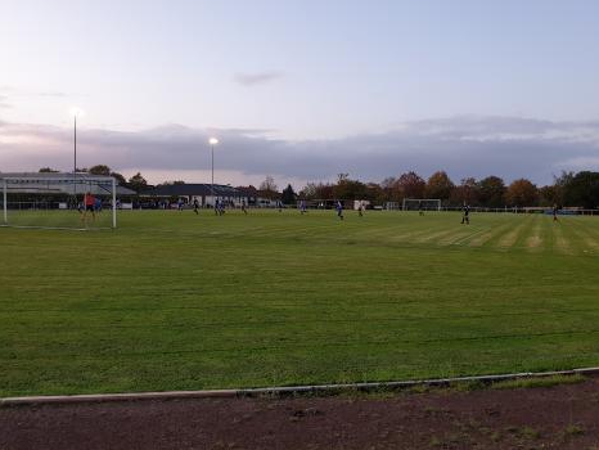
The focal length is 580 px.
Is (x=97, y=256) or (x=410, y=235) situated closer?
(x=97, y=256)

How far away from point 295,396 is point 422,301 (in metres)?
5.74

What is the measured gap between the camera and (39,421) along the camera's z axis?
509 centimetres

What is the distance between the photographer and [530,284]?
13.5 m

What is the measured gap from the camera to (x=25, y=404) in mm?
5415

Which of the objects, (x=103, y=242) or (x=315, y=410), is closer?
(x=315, y=410)

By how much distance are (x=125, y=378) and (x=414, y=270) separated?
10.6 m

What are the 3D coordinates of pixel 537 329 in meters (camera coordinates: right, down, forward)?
(3.63, 1.60, 8.96)

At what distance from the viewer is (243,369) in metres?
6.65

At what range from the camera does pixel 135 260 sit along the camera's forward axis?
55.5 ft

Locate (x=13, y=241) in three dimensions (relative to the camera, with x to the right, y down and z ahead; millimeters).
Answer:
(-11631, 658, 23166)

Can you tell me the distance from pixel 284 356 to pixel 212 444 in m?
2.53

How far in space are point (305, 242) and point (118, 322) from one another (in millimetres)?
15970

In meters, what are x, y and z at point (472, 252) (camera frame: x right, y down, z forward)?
(6.25, 1.01, 21.17)

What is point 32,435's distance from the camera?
4806mm

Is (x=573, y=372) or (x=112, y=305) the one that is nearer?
(x=573, y=372)

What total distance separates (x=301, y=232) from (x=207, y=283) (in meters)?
18.8

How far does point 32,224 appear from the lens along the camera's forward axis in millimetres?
36264

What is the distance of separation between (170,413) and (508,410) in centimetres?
320

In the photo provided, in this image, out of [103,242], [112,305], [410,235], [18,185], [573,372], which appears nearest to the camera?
[573,372]

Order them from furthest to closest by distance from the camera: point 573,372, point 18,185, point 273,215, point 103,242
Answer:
point 273,215 → point 18,185 → point 103,242 → point 573,372

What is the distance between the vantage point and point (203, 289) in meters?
11.9

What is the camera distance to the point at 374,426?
16.9 feet
